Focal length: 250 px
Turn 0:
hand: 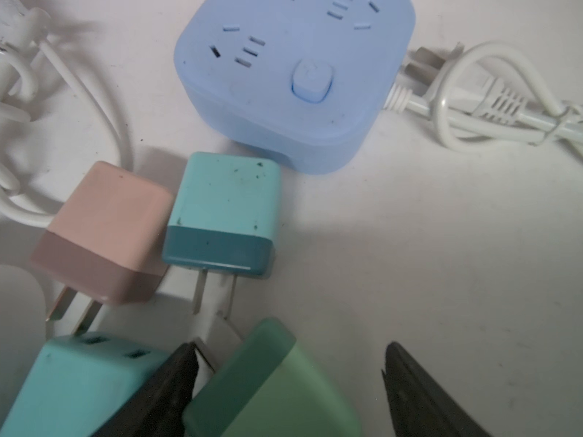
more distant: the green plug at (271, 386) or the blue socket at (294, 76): the blue socket
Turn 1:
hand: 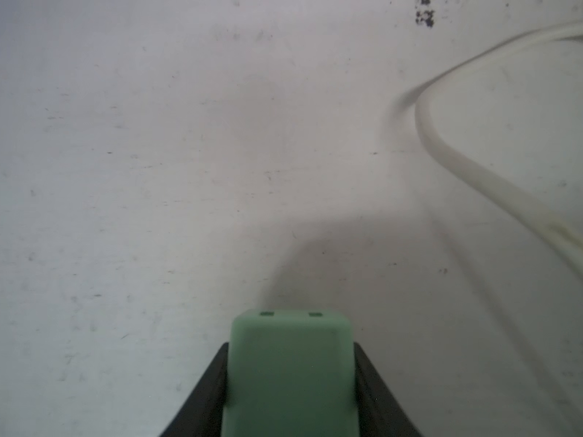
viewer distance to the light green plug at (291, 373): 75 mm
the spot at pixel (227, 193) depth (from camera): 129 mm
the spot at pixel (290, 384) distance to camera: 74 mm
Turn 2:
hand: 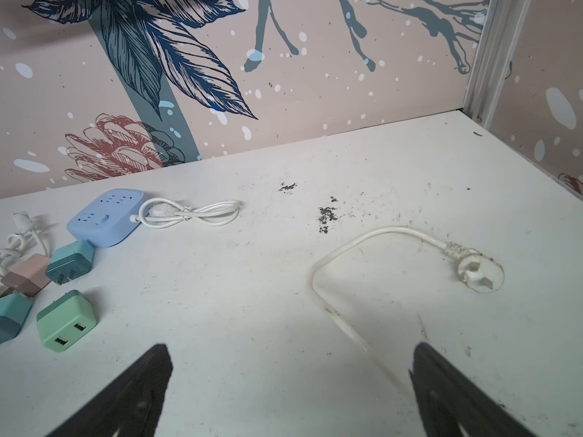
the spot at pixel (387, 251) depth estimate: 274 mm
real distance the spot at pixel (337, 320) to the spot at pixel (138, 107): 512 mm
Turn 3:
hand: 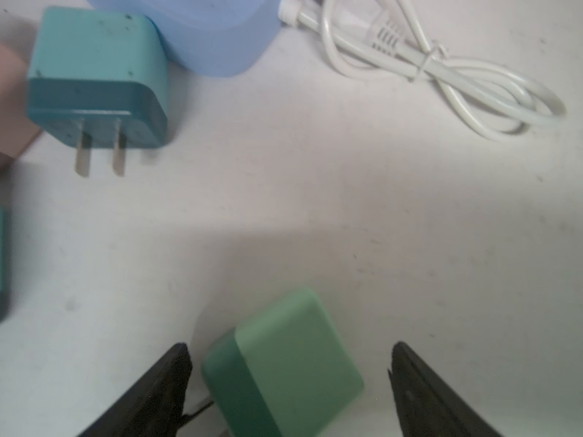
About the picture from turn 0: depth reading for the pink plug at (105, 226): 95 mm
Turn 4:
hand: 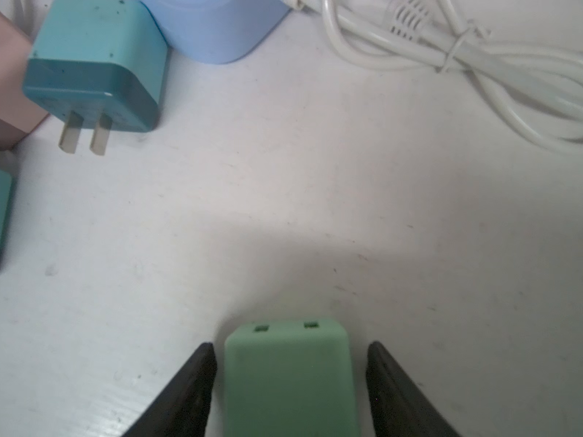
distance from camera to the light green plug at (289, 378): 79 mm
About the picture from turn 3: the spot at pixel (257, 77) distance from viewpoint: 128 mm
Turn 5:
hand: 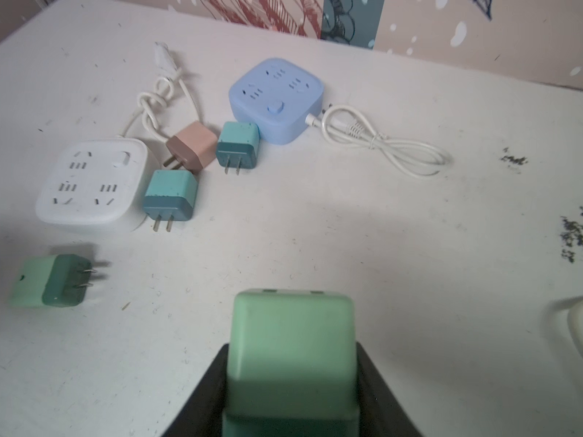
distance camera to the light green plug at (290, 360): 76 mm
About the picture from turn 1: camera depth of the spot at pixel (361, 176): 128 mm
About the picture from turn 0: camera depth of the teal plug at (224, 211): 95 mm
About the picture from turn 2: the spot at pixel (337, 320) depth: 232 mm
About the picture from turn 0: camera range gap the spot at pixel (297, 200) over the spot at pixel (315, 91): 22 mm
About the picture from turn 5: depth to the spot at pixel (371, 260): 240 mm
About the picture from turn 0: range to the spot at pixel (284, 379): 81 mm
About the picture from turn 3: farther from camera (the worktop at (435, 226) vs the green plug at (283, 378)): the worktop
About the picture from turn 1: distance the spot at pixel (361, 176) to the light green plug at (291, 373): 91 mm
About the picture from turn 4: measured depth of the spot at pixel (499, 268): 105 mm
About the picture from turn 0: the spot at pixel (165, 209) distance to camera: 99 mm
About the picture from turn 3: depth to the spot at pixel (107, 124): 92 mm
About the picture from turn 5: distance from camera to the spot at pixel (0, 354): 213 mm
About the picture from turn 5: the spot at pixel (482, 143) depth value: 293 mm
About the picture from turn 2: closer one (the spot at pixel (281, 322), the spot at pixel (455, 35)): the spot at pixel (281, 322)
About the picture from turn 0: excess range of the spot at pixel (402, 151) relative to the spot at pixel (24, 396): 48 mm
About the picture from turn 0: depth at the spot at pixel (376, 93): 104 mm
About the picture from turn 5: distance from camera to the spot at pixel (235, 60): 366 mm
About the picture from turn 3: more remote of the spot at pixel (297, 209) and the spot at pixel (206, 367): the spot at pixel (297, 209)
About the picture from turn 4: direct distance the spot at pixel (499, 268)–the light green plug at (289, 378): 97 mm
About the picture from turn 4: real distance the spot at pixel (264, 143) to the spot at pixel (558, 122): 138 mm
